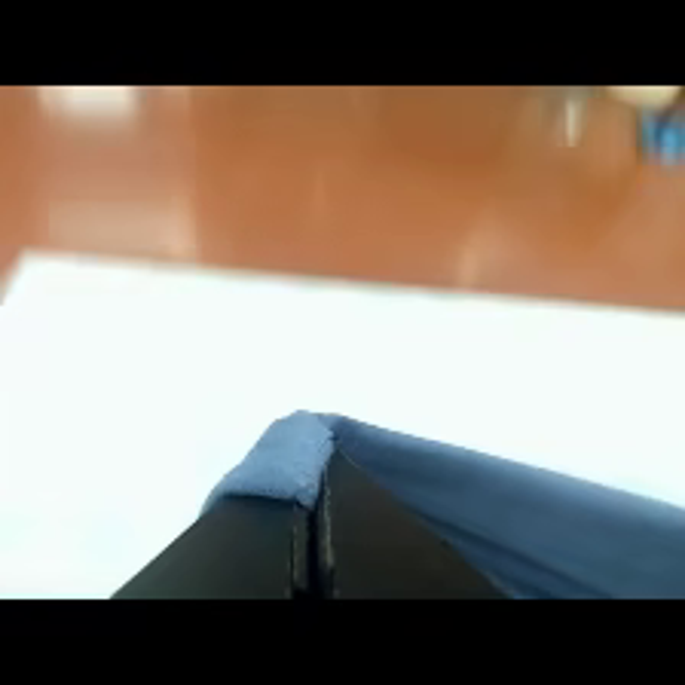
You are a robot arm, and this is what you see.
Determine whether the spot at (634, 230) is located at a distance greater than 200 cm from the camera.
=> nope
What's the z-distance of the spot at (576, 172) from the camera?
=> approx. 88.5 cm
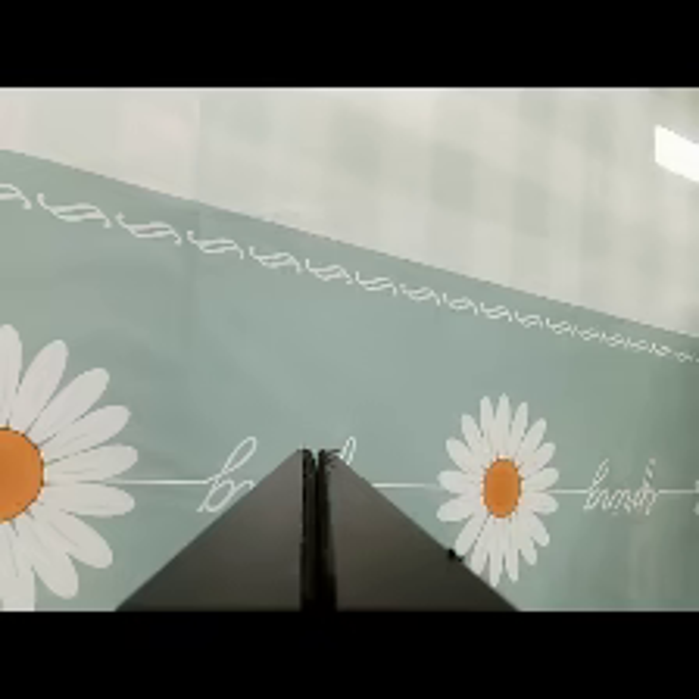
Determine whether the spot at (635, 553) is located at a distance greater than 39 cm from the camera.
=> yep
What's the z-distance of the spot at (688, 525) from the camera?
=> approx. 62.2 cm
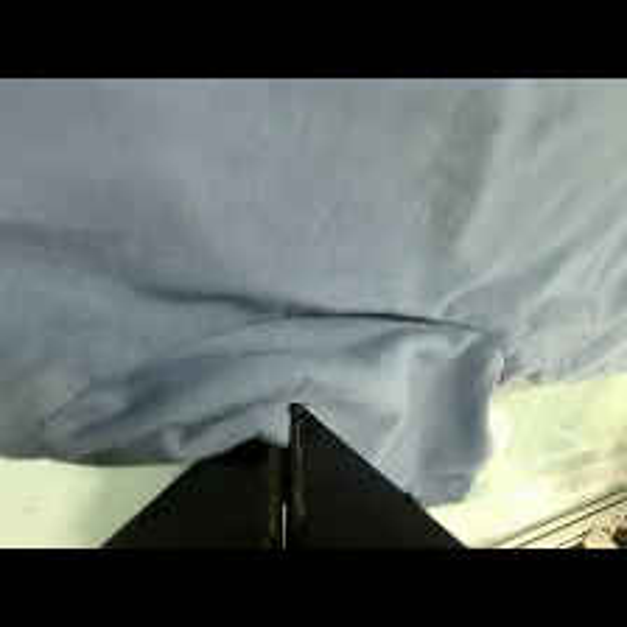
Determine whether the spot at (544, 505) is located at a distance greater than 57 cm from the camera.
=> nope
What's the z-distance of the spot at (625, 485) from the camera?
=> approx. 54.6 cm
